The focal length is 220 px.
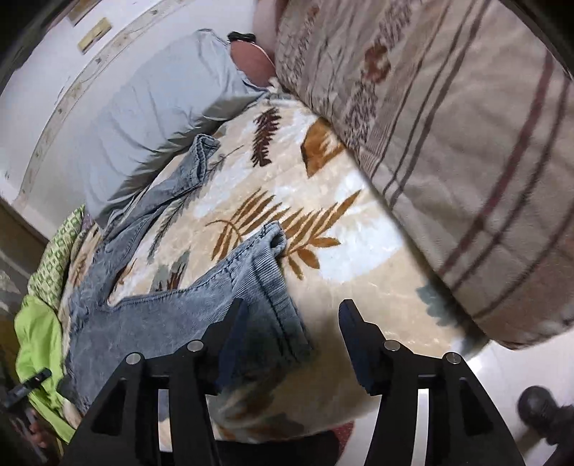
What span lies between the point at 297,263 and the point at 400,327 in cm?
10.1

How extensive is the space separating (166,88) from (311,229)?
1.869ft

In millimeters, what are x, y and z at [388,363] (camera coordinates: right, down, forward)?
(36, 43, 68)

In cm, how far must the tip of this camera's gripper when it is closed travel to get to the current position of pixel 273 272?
4.8

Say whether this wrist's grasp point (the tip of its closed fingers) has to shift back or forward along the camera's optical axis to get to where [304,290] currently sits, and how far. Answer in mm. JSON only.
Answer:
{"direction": "forward", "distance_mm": 47}

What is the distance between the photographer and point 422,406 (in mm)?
104

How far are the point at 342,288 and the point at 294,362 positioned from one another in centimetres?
6.9

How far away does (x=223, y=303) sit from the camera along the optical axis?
0.18 metres

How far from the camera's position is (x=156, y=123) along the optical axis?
0.42 metres

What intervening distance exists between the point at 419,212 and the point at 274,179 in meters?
0.18

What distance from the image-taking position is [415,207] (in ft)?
0.46

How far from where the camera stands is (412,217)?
14.5 cm

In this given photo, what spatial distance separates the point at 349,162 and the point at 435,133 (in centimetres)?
12.8

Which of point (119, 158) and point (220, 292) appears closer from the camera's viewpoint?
point (220, 292)

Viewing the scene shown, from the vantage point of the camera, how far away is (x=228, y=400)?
0.16m

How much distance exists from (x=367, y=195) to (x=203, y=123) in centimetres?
45.8

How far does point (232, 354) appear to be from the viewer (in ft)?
0.27

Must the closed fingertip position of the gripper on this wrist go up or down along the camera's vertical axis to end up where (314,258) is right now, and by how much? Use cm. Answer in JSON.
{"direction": "up", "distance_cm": 2.6}

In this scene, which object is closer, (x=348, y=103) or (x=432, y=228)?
(x=432, y=228)

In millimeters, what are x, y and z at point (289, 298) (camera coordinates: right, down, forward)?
(-1, 39, 164)

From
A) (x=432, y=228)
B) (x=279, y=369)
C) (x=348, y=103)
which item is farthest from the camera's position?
(x=348, y=103)

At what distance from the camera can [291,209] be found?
0.752ft

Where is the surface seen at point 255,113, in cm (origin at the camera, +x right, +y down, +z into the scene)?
(-8.0, -30.5, 43.6)

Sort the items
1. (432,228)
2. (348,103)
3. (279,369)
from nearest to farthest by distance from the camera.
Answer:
(432,228), (279,369), (348,103)

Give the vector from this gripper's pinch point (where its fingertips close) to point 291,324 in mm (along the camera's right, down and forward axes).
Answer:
(-1, 22, 29)

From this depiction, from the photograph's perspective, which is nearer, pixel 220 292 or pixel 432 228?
pixel 432 228

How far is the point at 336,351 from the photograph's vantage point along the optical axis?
147mm
